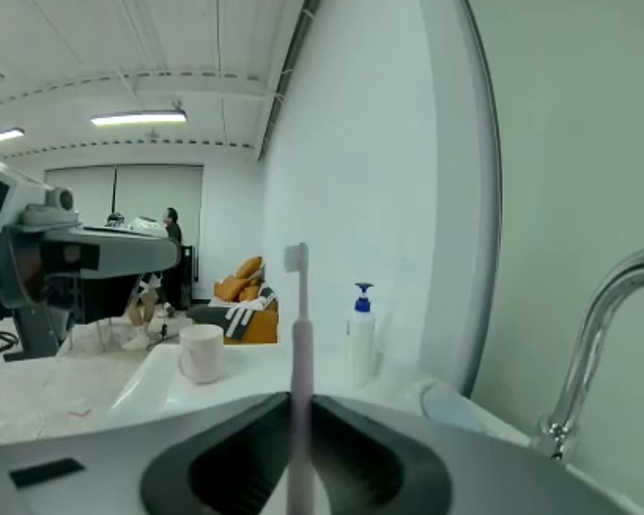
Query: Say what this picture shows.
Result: A gripper holds a toothbrush upright by a white sink, with a cup, a pump bottle and a metal faucet nearby and a room in the background.
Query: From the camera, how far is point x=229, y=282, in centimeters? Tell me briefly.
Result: Roughly 295 cm.
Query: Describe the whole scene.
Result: In the foreground, dark gripper fingers hold a pale pink toothbrush near a white sink with a mug, a pump bottle and a chrome faucet. Robotic equipment stands on the left. Behind it is a white-walled room with ceiling lights, a person in dark clothing and an orange seat with cushions.
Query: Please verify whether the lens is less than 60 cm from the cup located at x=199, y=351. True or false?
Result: true
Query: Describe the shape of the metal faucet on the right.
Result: It is a slender tube that curves over in an arc.
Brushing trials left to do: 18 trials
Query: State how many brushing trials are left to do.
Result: 18 trials
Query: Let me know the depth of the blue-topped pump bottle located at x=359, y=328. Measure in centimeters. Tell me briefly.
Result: Looks like 42 cm.
